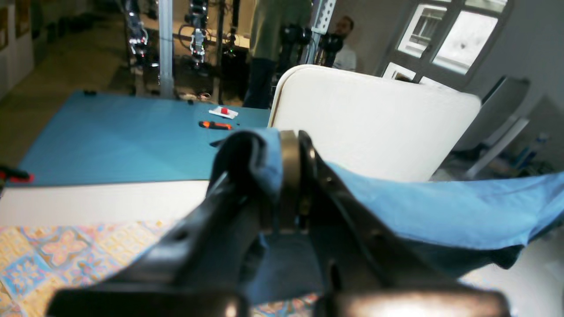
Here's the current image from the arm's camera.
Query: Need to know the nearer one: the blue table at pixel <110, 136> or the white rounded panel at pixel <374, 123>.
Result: the white rounded panel
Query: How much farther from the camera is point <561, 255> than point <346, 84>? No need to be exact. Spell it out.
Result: three hundred fifty-two millimetres
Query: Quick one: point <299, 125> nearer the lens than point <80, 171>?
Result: yes
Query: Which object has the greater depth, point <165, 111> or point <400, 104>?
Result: point <165, 111>
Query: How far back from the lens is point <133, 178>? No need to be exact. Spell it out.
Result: seven hundred fifty-five millimetres
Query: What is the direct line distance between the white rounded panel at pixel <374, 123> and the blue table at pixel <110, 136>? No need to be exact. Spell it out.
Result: nine hundred forty-eight millimetres
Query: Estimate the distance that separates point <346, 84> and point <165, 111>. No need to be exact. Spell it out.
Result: nine hundred twenty-six millimetres
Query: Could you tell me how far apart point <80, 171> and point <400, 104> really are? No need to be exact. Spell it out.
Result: nine hundred ninety millimetres
